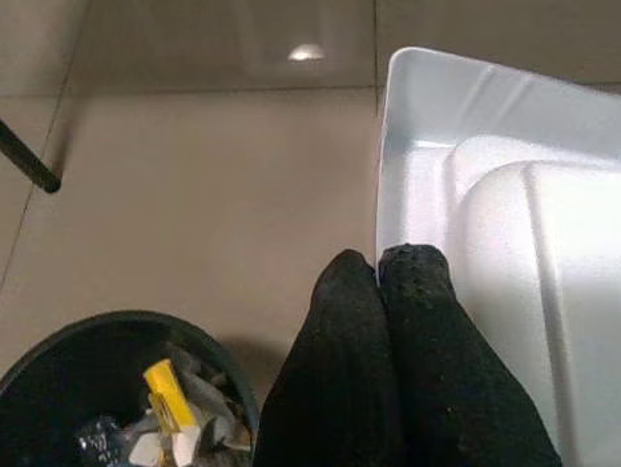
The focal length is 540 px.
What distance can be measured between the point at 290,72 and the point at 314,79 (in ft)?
0.14

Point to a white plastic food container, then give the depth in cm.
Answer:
[596,314], 10.0 cm

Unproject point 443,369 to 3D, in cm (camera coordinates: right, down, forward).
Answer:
(1.6, 1.6, 6.2)

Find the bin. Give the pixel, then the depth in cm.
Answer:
(36, 381), 50.1 cm

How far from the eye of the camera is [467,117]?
0.460 ft

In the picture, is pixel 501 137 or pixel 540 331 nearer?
pixel 540 331

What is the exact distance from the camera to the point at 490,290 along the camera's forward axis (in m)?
0.10

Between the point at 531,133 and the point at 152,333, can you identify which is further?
the point at 152,333

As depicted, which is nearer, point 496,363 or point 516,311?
point 496,363

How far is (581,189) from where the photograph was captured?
114 millimetres

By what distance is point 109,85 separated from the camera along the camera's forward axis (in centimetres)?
89.3

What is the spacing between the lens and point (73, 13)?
95.7 cm

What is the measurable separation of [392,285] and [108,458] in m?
0.58

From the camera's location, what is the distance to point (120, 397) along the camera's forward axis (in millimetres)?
585

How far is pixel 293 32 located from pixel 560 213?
0.86m

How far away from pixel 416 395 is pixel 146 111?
0.88m

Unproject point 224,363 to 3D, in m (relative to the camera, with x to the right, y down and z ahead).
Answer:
(-0.076, 0.115, 0.476)

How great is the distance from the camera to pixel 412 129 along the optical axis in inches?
5.65

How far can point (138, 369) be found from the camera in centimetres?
56.8
